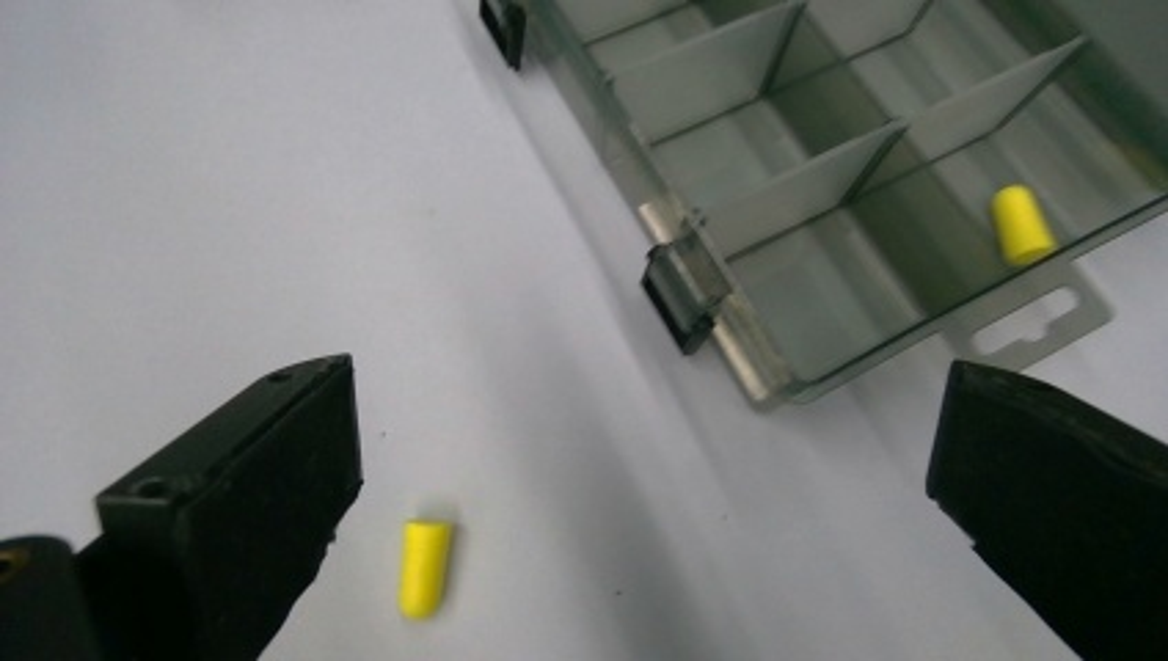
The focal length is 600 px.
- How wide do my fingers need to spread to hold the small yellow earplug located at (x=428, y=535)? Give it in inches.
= 0.4
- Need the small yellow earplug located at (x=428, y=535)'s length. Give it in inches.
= 1.0
